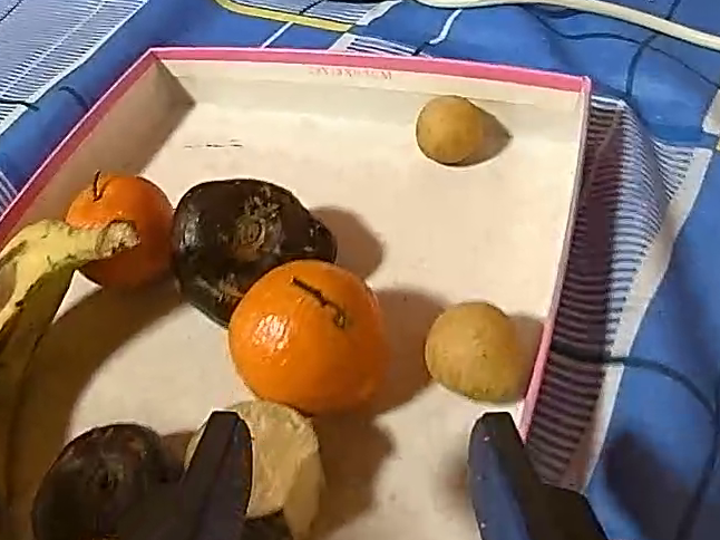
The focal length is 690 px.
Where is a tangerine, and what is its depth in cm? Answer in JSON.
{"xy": [308, 331], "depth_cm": 16.5}
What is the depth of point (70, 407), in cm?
20.3
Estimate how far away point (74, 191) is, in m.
0.255
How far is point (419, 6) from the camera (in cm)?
32.3
